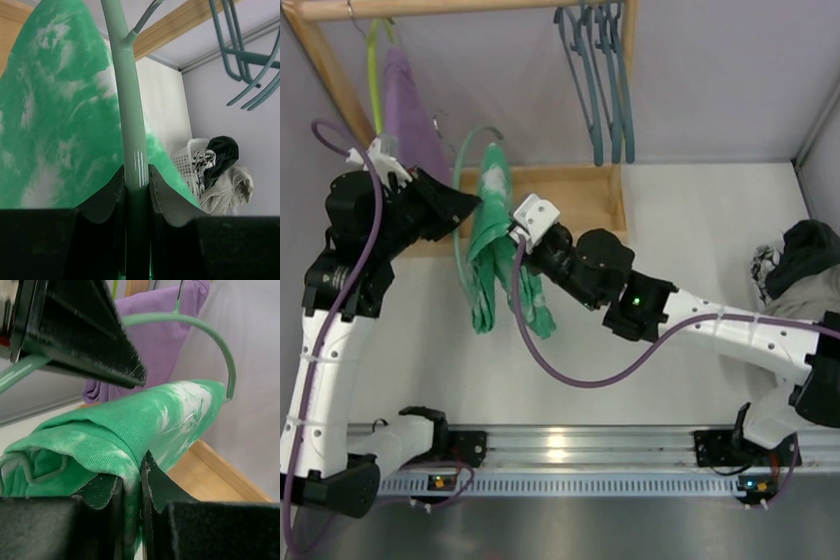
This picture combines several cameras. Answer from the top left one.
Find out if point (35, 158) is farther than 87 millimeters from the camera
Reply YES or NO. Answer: YES
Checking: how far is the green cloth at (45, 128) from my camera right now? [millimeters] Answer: In this image, the depth of the green cloth at (45, 128) is roughly 176 millimeters.
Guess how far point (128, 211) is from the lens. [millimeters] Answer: In this image, the depth of point (128, 211) is roughly 103 millimeters.
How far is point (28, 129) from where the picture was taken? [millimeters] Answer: Along the camera's viewing axis, point (28, 129) is 186 millimeters out.
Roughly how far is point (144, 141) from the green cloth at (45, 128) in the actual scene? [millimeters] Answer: Between point (144, 141) and the green cloth at (45, 128), the distance is 101 millimeters.
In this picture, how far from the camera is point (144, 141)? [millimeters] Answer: Looking through the camera, point (144, 141) is about 110 millimeters away.
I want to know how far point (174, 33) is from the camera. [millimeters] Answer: The distance from the camera to point (174, 33) is 429 millimeters.
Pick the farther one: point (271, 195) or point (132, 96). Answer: Looking at point (271, 195) and point (132, 96), the one further back is point (271, 195).
